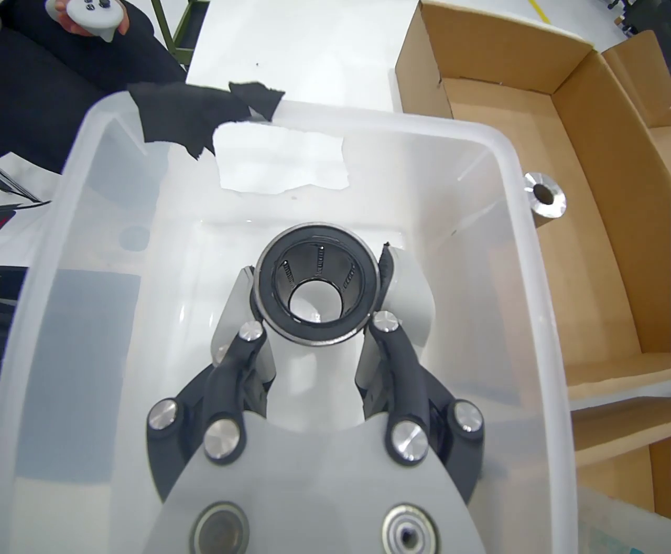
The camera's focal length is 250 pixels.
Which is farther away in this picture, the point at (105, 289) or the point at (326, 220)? point at (326, 220)
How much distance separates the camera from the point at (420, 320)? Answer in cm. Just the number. 9.7
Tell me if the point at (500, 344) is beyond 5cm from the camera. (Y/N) Y
